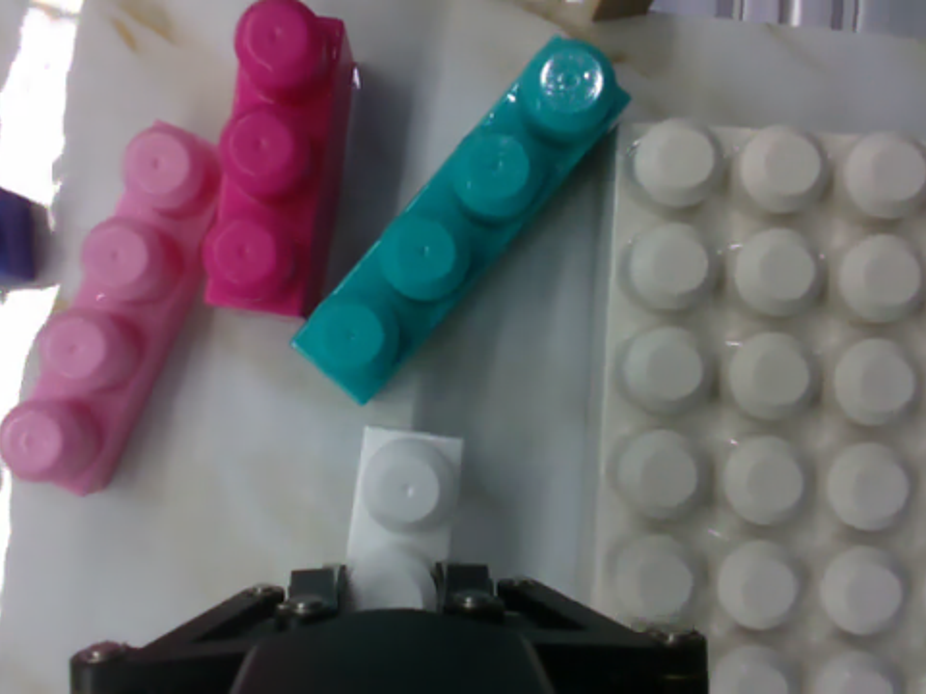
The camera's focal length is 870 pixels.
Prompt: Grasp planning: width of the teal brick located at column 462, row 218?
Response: 31 mm

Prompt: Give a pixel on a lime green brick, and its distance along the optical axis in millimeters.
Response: Not in this picture

